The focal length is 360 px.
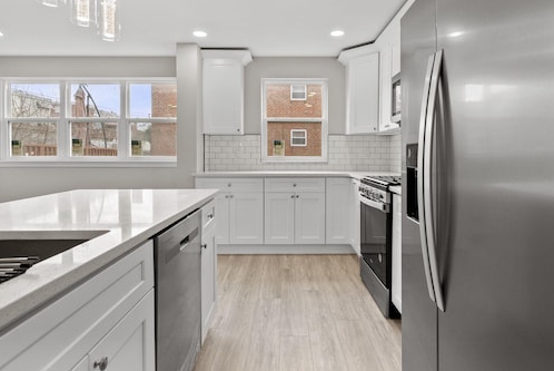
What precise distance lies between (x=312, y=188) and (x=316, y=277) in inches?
45.9

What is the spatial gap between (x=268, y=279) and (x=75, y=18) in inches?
104

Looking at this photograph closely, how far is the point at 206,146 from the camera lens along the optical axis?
4.98m

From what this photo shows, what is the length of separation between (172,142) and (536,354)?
497 cm

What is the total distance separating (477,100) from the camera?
940 mm

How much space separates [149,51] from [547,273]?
5033mm

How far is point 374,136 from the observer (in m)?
4.91

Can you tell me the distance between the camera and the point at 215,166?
5.00 meters

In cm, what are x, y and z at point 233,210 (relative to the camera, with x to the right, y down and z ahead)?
(-52, 28, 437)

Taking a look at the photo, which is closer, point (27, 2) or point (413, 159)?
point (413, 159)

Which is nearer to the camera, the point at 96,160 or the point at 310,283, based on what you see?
the point at 310,283

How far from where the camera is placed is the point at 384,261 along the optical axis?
8.80 feet

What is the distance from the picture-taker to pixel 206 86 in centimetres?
456

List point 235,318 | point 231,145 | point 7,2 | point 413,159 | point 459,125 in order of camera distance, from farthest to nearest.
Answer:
point 231,145 → point 7,2 → point 235,318 → point 413,159 → point 459,125

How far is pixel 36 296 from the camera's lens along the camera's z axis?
2.17 feet

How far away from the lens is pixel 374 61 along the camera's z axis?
4187 mm

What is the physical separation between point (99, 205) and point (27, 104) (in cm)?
465

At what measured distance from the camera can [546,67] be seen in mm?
691

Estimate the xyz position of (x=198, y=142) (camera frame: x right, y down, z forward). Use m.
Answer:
(-0.98, -0.55, 4.54)

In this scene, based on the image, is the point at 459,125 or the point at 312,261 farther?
the point at 312,261

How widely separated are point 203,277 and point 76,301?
1.31m

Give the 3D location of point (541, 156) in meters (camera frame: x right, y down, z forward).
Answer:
(0.54, -0.06, 0.72)

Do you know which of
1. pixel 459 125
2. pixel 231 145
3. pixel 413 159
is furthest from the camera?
pixel 231 145
